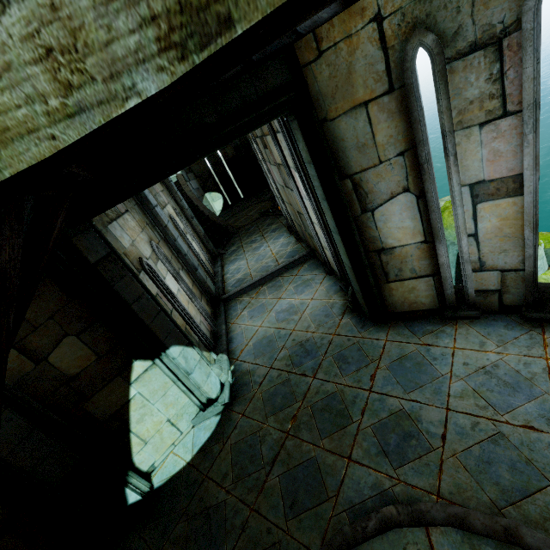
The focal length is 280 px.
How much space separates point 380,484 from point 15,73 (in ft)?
13.5

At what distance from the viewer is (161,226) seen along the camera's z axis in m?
6.61

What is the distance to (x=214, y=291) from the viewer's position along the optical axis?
305 inches

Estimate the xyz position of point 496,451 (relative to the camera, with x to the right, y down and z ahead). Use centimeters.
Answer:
(226, 181, 281)

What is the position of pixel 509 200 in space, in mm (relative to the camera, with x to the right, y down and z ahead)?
(2628, -834, 3086)

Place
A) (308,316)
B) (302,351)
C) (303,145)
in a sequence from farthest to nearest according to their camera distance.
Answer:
(308,316) > (302,351) > (303,145)

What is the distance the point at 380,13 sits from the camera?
8.48 feet

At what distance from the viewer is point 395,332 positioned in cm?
454

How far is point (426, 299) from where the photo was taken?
4312mm

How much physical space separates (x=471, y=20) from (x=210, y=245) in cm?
949

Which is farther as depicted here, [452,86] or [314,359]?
[314,359]

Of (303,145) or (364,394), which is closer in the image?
(303,145)

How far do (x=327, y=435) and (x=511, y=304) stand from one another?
3114 millimetres

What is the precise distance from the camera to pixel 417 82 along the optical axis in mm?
2803

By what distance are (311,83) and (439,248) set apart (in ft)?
8.62

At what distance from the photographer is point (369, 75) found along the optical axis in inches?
114

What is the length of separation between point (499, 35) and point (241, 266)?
8.08 metres

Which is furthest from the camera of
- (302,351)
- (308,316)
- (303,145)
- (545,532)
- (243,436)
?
(308,316)

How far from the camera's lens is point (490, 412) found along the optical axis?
310 cm

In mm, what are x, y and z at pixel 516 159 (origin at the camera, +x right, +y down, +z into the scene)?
(2486, -1192, 2836)

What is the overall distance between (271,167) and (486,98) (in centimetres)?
538

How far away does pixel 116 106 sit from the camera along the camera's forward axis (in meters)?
0.86

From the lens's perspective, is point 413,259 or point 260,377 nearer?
point 413,259
